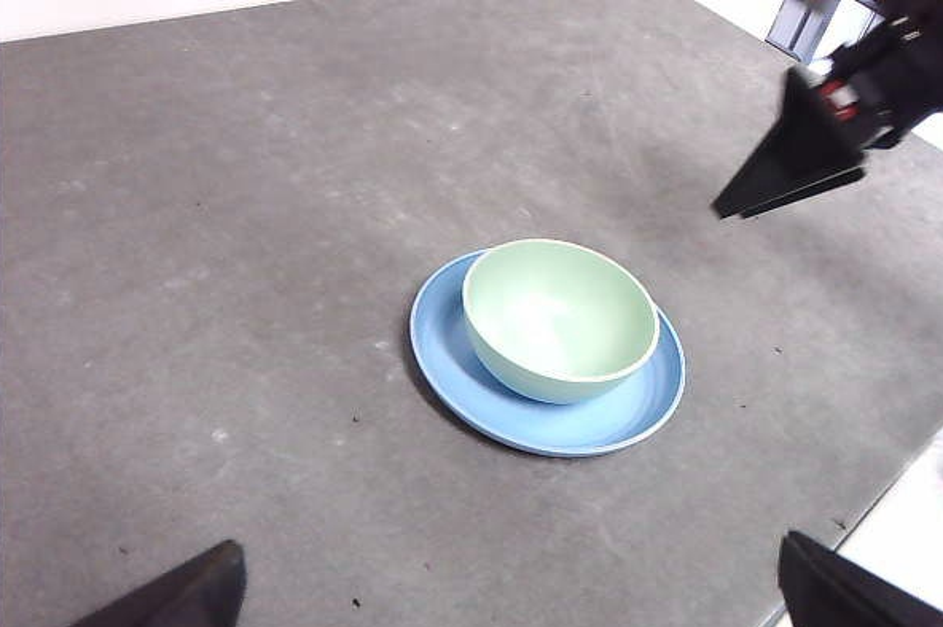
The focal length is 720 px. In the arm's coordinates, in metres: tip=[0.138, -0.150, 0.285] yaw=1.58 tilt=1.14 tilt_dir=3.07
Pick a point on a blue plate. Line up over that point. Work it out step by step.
Blue plate: pixel (622, 417)
Spot straight below the gripper: below the image
Error right in the image: about 0.116 m
Error up in the image: about 0.269 m
Image right, in the arm's axes = (cos(yaw), sin(yaw)) = (cos(1.58), sin(1.58)) = (-0.009, 1.000)
Image up, in the arm's axes = (-sin(yaw), cos(yaw)) = (-1.000, -0.009)
Move = error right * image right + error up * image up = 0.116 * (-0.009, 1.000) + 0.269 * (-1.000, -0.009) = (-0.270, 0.114) m
Target = tip + move = (0.138, -0.150) + (-0.270, 0.114) = (-0.132, -0.036) m
Distance to move = sqrt((-0.270)^2 + 0.114^2) = 0.293 m
Lined up already (within 0.02 m)? 0.293 >= 0.02, so no
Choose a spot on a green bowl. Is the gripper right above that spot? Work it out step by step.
Green bowl: pixel (561, 322)
Spot straight below the gripper: below the image
Error right in the image: about 0.076 m
Error up in the image: about 0.359 m
Image right, in the arm's axes = (cos(yaw), sin(yaw)) = (cos(1.58), sin(1.58)) = (-0.009, 1.000)
Image up, in the arm's axes = (-sin(yaw), cos(yaw)) = (-1.000, -0.009)
Move = error right * image right + error up * image up = 0.076 * (-0.009, 1.000) + 0.359 * (-1.000, -0.009) = (-0.360, 0.073) m
Target = tip + move = (0.138, -0.150) + (-0.360, 0.073) = (-0.222, -0.077) m
Distance to move = sqrt((-0.360)^2 + 0.073^2) = 0.367 m
Lined up (within 0.02 m)? 0.367 >= 0.02, so no
